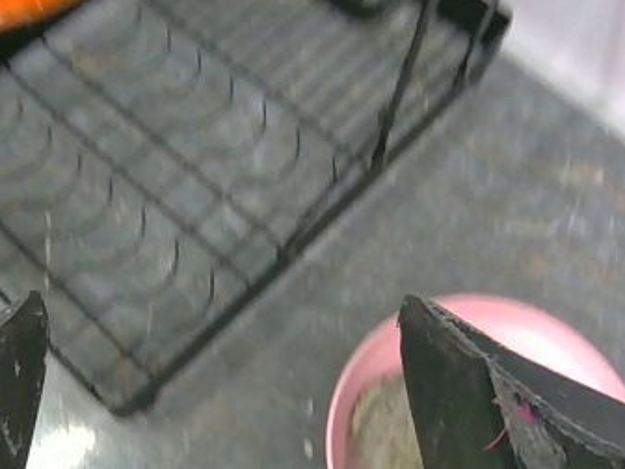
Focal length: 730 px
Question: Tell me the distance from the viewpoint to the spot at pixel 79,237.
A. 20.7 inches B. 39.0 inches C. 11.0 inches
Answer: A.

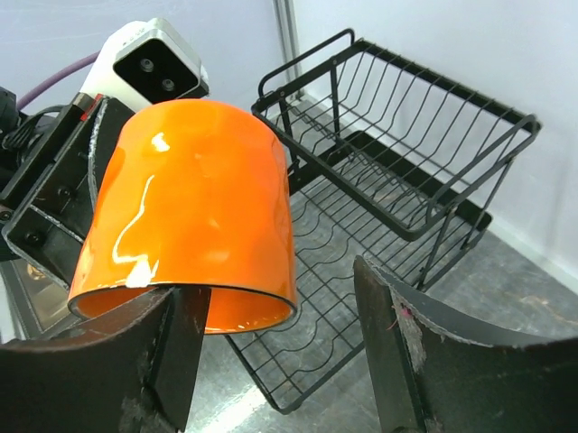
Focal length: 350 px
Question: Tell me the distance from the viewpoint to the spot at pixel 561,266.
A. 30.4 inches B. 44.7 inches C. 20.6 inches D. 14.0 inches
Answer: C.

